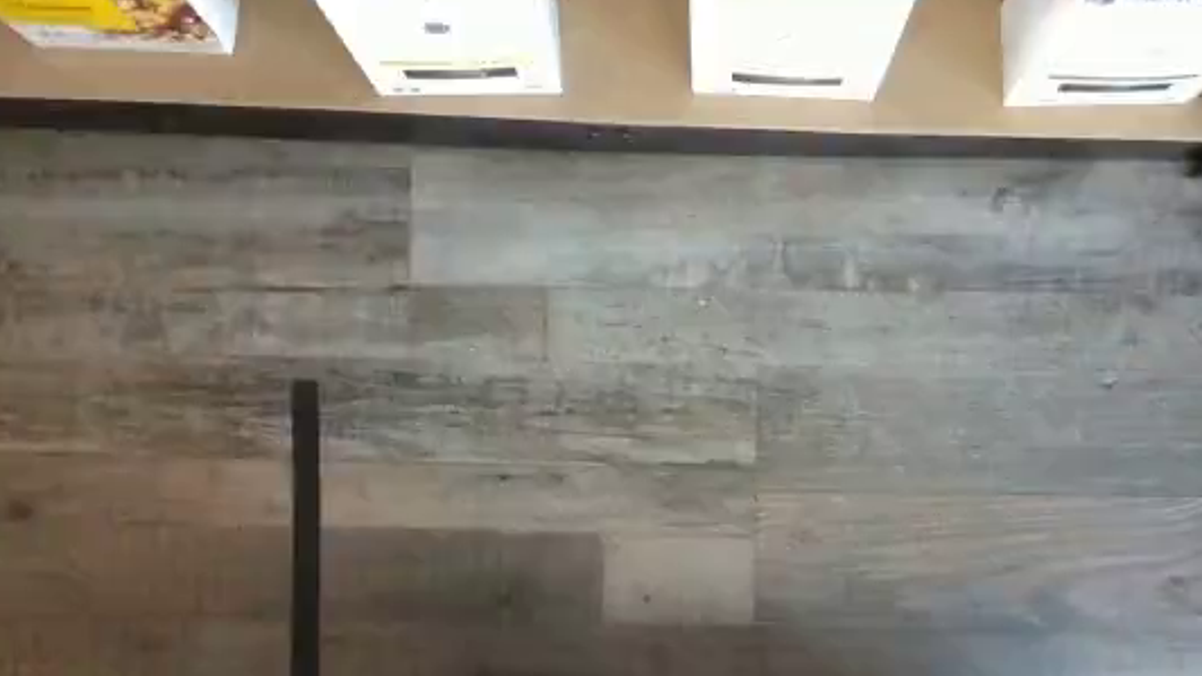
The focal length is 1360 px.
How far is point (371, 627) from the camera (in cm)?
95.7
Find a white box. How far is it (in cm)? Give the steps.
Location: (800, 14)
Opposite edges: (692, 16), (907, 16)
Apparent size = 907 - 692 = 215 px
True size: about 11.9 cm
Depth = focal length * true size / apparent size = 1360 * 11.9 / 215 = 75.3 cm
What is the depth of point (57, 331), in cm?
96.3
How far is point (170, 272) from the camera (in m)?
0.965
